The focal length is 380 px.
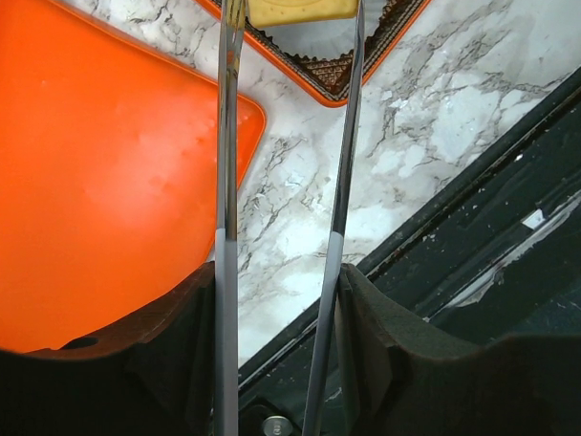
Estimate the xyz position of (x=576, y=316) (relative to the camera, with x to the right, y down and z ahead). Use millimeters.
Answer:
(255, 88, 324)

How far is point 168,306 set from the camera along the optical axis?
96 millimetres

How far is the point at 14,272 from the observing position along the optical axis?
320 millimetres

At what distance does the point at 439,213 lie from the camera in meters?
0.299

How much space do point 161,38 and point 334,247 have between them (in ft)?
0.707

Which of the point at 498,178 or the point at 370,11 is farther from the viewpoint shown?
the point at 498,178

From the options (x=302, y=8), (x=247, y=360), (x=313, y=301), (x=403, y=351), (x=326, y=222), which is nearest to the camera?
(x=403, y=351)

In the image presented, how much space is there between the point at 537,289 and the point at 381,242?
144 mm

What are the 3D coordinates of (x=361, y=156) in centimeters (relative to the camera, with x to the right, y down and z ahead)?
(5.4, -4.7, 28.4)

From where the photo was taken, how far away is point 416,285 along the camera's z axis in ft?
1.046

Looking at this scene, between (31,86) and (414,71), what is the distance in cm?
27.4

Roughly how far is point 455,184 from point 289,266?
149 mm

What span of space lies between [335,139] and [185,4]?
137 millimetres

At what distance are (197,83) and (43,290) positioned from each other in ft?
0.738

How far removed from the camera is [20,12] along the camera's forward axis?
25.5cm

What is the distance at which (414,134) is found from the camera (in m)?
0.278

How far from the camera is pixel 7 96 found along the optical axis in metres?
0.273

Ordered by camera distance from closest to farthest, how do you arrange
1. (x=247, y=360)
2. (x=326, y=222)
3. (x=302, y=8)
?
(x=302, y=8), (x=326, y=222), (x=247, y=360)

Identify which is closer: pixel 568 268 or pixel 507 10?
pixel 507 10

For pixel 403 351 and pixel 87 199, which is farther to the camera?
pixel 87 199

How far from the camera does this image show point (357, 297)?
0.102m

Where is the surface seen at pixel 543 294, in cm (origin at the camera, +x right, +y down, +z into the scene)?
(21.9, 6.7, 31.7)

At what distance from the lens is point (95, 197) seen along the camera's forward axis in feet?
0.975
